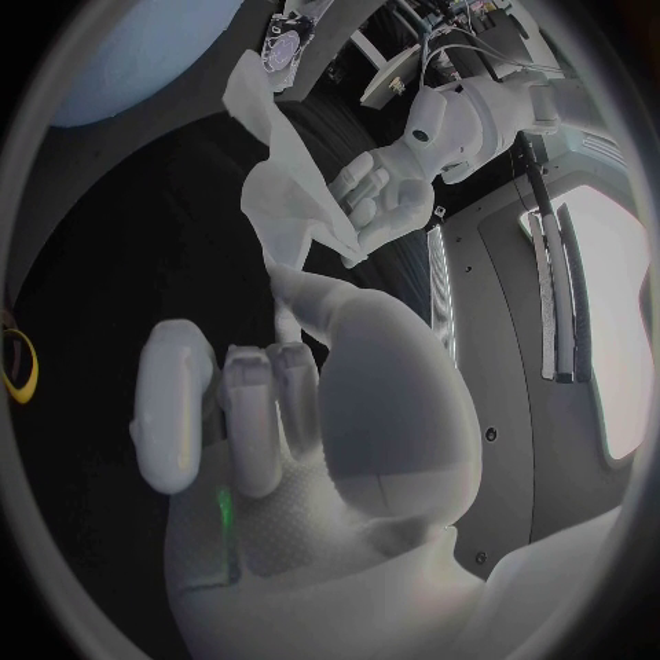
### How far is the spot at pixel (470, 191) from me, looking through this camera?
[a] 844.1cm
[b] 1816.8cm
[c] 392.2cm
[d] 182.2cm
d

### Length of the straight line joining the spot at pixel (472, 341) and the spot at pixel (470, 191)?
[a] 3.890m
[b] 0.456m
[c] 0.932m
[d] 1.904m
d

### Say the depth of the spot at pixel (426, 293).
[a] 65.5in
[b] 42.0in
a

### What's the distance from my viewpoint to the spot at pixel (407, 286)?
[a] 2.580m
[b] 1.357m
b

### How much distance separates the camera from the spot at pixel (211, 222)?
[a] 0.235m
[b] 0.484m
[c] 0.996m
b

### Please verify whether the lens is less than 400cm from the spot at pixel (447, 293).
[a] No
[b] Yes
b

